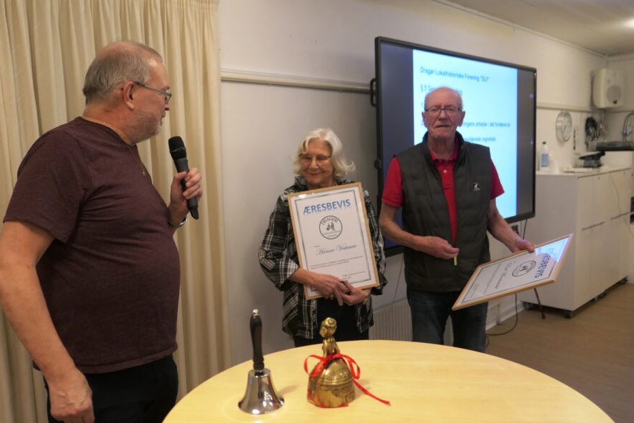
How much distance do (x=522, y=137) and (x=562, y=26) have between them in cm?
144

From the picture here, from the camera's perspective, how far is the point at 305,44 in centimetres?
268

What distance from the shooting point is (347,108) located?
2937 mm

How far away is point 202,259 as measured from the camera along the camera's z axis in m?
2.17

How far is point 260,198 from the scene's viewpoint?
2.51 m

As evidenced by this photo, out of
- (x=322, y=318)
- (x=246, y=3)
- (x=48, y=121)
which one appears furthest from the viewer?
(x=246, y=3)

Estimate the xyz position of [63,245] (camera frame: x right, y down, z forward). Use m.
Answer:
(-0.62, 0.08, 1.20)

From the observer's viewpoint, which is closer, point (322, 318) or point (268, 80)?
point (322, 318)

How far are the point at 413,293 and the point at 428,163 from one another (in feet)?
1.90

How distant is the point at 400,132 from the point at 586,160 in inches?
120

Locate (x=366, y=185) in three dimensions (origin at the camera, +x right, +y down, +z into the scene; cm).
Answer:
(30, -16, 308)

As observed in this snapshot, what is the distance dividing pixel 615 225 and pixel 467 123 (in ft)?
8.93

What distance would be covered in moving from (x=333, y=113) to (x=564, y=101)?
372 centimetres

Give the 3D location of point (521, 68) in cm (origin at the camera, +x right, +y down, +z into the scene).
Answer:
(158, -111, 393)

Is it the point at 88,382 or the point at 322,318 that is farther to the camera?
the point at 322,318

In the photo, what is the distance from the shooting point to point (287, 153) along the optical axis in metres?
2.61

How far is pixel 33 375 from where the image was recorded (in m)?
1.70

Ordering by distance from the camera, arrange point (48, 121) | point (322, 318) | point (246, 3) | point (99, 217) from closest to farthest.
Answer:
point (99, 217) < point (48, 121) < point (322, 318) < point (246, 3)

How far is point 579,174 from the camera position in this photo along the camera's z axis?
4.46 m

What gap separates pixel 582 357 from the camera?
3.58 meters

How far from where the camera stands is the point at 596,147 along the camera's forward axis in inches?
230

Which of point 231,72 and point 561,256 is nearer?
point 561,256

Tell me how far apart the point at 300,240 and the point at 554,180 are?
3.42 m
